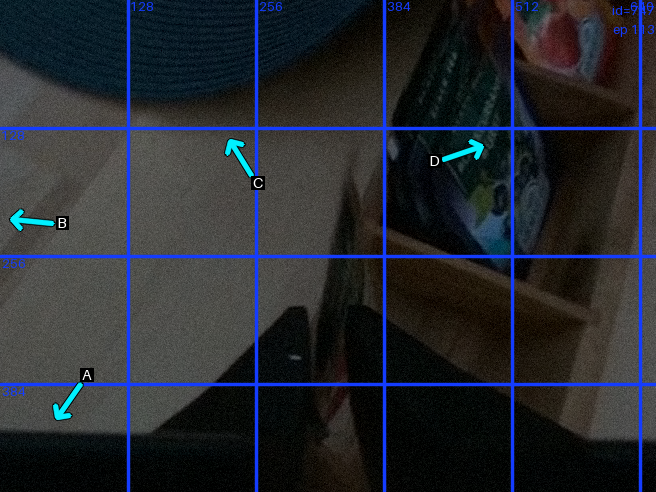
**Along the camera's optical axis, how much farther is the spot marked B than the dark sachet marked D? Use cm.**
2.9 cm farther.

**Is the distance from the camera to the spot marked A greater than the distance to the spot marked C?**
no

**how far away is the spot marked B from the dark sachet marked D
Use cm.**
I'd say 18.4 cm.

